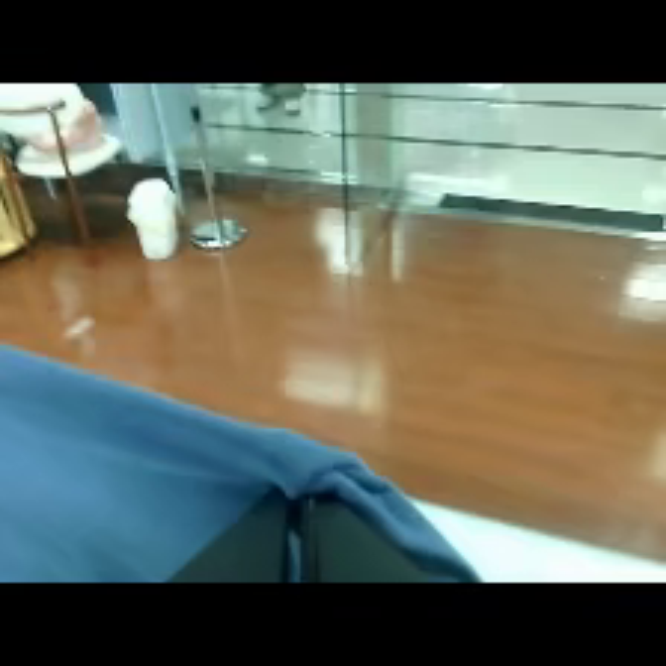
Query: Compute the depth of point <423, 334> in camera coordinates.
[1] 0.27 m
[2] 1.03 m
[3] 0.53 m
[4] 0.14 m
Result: [2] 1.03 m
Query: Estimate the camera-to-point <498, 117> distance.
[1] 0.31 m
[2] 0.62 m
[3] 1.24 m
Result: [3] 1.24 m
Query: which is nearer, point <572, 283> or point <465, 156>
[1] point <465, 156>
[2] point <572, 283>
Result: [2] point <572, 283>
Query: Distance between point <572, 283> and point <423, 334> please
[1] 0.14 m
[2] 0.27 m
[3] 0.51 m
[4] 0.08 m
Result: [2] 0.27 m
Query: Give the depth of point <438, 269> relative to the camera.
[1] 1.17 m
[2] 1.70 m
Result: [1] 1.17 m
